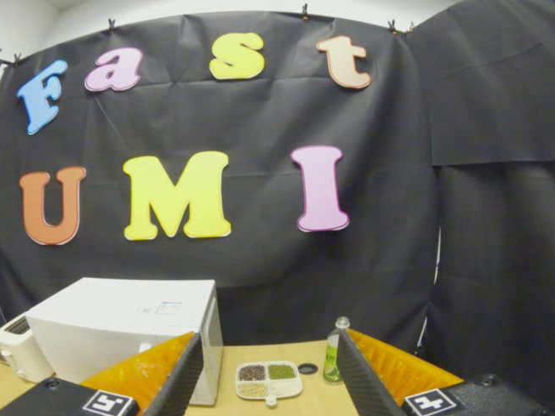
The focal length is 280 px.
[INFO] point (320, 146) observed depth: 832 millimeters
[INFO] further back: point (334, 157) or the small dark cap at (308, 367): point (334, 157)
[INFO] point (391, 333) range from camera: 863 millimeters
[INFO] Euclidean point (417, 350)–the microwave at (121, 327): 1108 millimeters
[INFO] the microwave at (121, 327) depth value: 385 millimeters
